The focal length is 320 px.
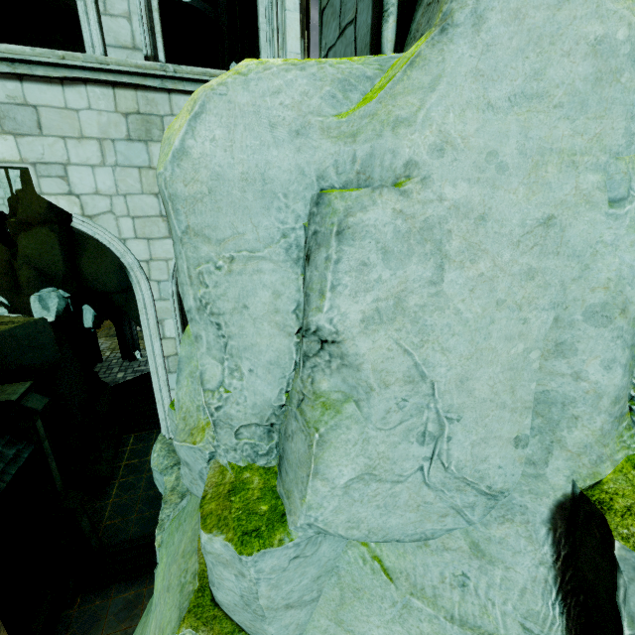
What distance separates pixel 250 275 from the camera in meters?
2.04

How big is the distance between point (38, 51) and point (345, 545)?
7523mm

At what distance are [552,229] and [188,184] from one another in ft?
6.73

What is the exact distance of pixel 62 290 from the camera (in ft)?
56.8

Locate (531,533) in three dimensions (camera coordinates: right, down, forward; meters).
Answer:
(1.32, 1.33, 1.96)

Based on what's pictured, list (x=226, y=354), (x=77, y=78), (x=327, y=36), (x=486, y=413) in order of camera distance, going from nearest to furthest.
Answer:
1. (x=486, y=413)
2. (x=226, y=354)
3. (x=327, y=36)
4. (x=77, y=78)

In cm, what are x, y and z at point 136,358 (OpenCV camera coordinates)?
(-1451, 330, 2544)

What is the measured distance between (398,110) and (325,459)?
1.99m

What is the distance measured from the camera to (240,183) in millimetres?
1881

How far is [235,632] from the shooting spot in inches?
99.8

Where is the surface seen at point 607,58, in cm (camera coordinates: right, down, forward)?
(142, -127, 156)

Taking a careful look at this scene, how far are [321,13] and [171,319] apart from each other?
5.59 metres

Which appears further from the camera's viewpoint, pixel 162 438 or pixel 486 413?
pixel 162 438

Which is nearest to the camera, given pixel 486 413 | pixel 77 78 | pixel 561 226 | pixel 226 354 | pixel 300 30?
pixel 561 226

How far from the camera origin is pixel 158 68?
5195 mm

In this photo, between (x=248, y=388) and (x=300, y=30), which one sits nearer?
(x=248, y=388)

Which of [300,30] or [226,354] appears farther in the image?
[300,30]

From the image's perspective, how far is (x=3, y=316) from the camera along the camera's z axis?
14.8 meters

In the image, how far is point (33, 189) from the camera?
53.1 ft

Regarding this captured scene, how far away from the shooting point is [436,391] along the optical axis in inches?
72.2

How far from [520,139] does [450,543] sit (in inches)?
98.5

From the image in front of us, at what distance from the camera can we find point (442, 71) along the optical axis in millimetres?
1587

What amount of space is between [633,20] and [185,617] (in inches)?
182
